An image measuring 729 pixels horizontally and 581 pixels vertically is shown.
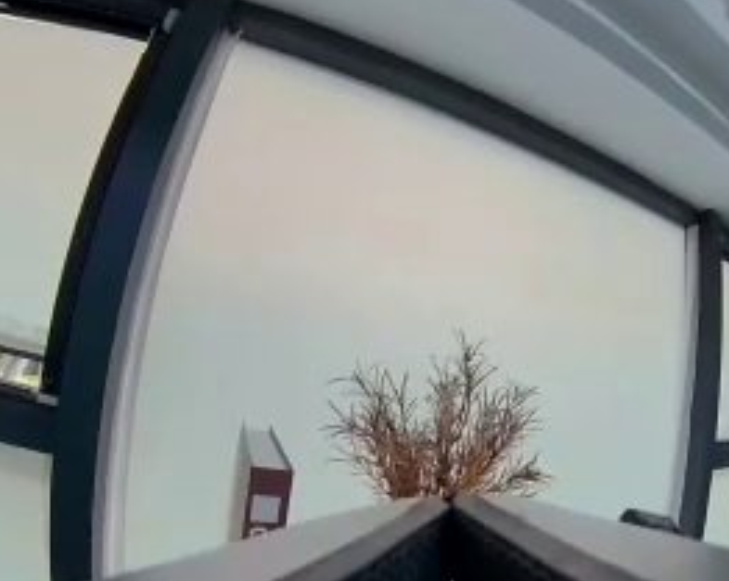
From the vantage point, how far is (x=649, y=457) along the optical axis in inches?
41.94

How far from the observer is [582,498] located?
3.177ft

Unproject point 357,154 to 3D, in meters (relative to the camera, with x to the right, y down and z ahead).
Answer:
(-0.020, -0.300, 0.908)

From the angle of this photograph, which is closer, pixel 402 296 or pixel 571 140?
pixel 402 296

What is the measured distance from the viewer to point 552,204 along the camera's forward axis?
1057mm

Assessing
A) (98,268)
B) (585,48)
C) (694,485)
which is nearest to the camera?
(98,268)

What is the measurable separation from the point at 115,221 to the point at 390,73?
653 millimetres

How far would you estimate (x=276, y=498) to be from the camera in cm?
28.7

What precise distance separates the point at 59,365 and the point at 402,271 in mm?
663

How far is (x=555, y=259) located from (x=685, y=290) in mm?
644

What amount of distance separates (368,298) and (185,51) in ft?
1.998

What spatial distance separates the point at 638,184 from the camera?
111.5 centimetres

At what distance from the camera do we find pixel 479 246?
969mm

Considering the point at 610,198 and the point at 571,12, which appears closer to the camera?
the point at 571,12

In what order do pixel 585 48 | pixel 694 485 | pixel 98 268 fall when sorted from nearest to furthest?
1. pixel 98 268
2. pixel 585 48
3. pixel 694 485

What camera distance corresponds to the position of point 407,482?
40.2cm

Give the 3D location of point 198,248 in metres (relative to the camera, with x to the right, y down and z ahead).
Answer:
(-0.315, -0.079, 0.791)

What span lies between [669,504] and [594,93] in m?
1.310

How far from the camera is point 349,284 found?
86.6cm

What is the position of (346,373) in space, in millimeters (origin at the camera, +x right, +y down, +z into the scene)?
(-38, 167, 839)

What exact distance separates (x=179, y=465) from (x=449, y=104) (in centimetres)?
97.8

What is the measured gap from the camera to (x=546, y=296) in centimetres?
100.9

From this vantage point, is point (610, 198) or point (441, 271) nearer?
point (441, 271)
